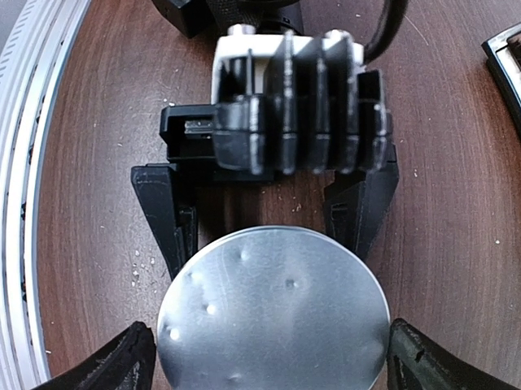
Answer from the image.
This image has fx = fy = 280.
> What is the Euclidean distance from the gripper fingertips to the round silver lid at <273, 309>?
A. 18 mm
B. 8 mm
A
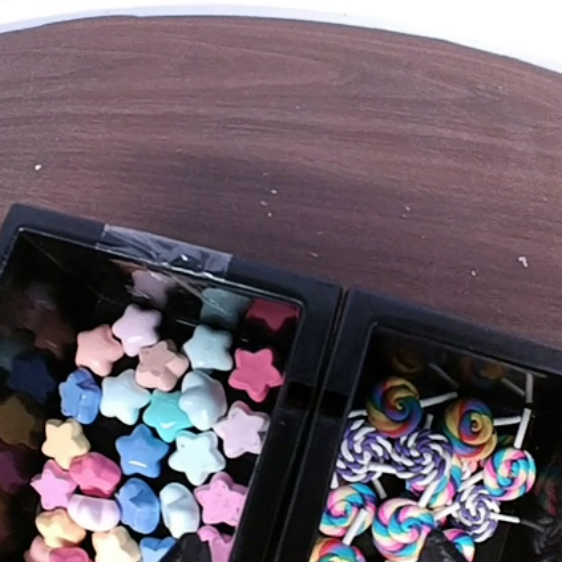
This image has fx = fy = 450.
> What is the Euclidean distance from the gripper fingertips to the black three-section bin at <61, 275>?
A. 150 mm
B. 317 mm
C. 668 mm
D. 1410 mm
A
